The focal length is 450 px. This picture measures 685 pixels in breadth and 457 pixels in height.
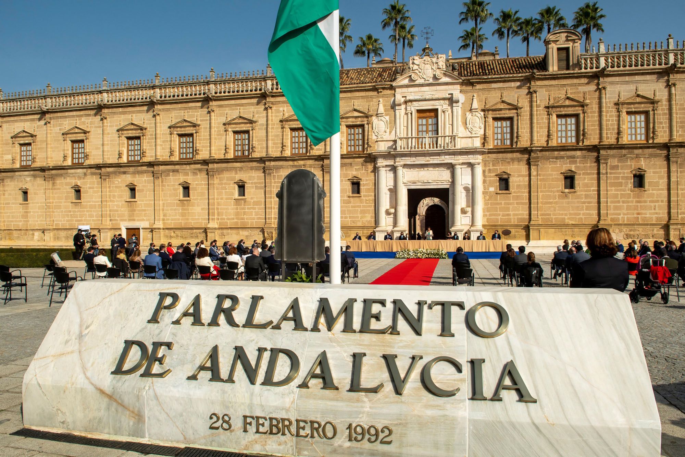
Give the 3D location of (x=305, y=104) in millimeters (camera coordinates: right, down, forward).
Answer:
(-461, -1534, 5645)

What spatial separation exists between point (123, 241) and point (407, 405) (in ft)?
69.9

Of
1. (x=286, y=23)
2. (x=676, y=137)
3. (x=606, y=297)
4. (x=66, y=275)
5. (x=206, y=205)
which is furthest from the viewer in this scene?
(x=206, y=205)

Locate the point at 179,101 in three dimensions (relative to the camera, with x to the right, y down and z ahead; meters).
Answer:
(-10.67, -8.30, 29.73)

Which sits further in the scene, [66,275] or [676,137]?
[676,137]

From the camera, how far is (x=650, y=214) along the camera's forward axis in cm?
2419

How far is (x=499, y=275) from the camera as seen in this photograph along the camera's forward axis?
1451 cm

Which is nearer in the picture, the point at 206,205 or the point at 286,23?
the point at 286,23

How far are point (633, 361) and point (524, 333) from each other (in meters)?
0.63

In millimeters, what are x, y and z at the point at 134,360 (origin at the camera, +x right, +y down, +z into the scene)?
(-1597, 1012, 3492)

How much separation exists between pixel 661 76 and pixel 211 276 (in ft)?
84.4

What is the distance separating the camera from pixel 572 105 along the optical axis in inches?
990

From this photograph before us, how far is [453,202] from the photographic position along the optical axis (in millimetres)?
25766

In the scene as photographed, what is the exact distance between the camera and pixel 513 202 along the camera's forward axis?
25641mm

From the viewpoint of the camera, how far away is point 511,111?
2584 cm

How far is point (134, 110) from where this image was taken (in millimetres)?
30422

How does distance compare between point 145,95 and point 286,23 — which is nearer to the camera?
point 286,23

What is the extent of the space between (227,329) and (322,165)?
2455 cm

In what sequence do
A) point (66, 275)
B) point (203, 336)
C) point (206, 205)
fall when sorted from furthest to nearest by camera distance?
point (206, 205)
point (66, 275)
point (203, 336)

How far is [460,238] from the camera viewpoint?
25.4 meters

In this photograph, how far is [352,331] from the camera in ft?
10.7

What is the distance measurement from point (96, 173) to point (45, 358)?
31290 mm

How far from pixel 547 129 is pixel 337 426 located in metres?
26.1
